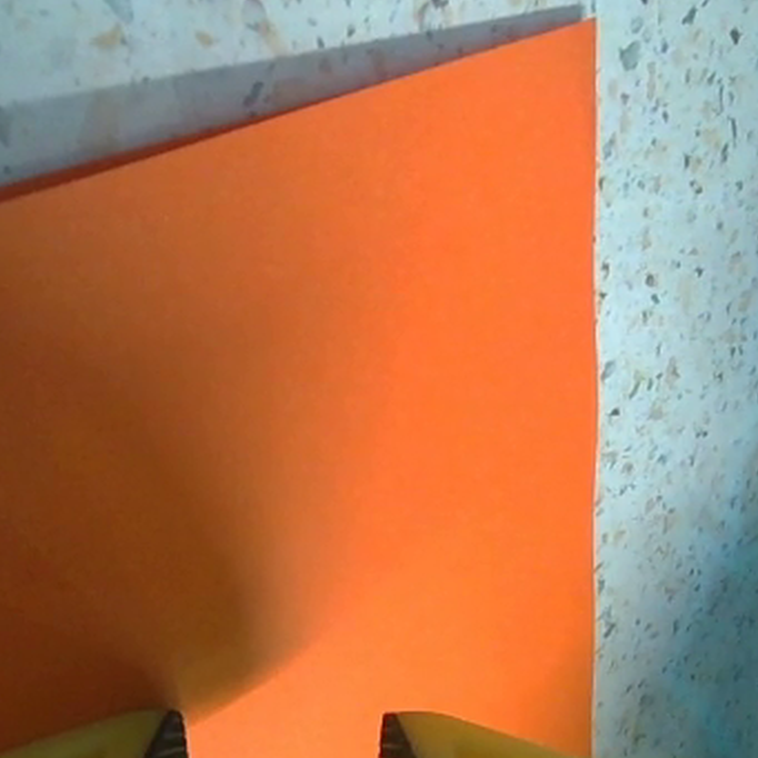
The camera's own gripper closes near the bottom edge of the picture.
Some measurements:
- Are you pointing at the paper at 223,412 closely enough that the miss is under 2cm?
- No.
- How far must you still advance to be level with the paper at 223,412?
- 11mm.
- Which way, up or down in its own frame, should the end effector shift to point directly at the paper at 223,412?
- Up.
